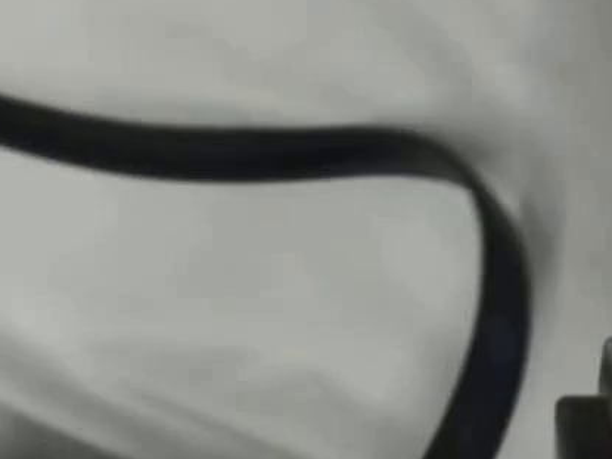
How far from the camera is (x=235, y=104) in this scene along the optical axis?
0.279 meters

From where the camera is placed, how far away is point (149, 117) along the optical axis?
28.7 centimetres

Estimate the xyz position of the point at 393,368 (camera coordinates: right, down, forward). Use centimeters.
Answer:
(2.4, 3.8, 29.2)

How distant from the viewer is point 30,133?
0.297 m

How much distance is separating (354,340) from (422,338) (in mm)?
19

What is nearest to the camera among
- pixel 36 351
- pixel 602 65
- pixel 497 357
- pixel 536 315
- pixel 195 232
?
pixel 497 357

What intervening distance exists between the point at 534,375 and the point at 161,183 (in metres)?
0.109

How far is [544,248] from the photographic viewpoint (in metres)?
0.268

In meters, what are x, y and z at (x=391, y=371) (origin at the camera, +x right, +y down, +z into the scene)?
(0.023, 0.038, 0.292)

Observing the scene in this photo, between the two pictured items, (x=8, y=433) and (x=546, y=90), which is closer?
(x=546, y=90)

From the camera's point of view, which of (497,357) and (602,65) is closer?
(497,357)

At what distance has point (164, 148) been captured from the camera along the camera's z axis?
0.287 m

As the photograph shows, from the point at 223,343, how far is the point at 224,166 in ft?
0.170

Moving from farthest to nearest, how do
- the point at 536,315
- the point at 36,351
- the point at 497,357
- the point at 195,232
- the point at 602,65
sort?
1. the point at 36,351
2. the point at 195,232
3. the point at 536,315
4. the point at 602,65
5. the point at 497,357

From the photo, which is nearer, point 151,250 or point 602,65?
point 602,65

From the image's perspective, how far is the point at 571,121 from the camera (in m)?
0.254

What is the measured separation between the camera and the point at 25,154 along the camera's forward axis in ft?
0.986

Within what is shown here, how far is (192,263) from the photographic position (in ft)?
0.979

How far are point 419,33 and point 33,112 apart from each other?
103mm

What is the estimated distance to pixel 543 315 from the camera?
274mm

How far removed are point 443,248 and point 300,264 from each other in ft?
0.127

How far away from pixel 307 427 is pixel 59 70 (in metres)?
0.113

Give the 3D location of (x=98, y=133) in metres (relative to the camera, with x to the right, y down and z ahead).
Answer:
(-0.051, -0.024, 0.292)
